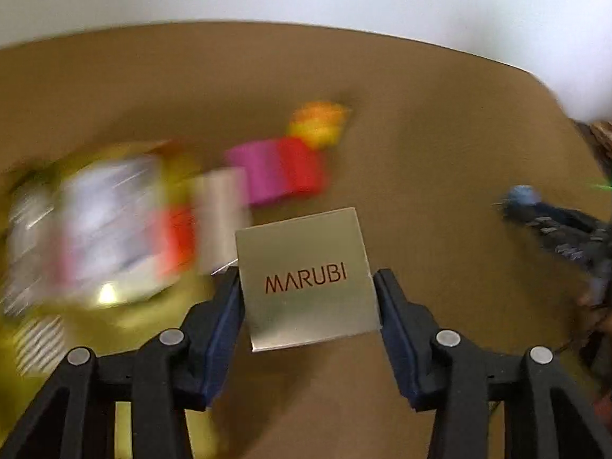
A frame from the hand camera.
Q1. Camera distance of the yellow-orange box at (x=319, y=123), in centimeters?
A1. That's 30.7 centimeters.

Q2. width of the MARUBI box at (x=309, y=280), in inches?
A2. That'd be about 1.7 inches.

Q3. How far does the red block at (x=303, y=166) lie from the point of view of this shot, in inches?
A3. 11.4 inches or so.

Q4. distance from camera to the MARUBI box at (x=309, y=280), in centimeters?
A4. That's 10.5 centimeters.

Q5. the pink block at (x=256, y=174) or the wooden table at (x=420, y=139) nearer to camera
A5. The pink block, it seems.

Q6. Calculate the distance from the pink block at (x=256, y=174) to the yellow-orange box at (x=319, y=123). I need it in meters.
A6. Approximately 0.079 meters.

